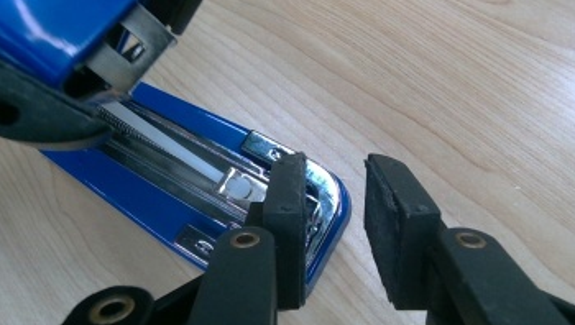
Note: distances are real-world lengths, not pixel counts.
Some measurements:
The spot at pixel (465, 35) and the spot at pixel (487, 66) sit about 2 centimetres from each other.
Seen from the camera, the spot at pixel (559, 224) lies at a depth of 14 centimetres.
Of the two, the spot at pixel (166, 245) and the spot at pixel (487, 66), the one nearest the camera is the spot at pixel (166, 245).
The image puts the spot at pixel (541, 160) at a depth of 15 centimetres.
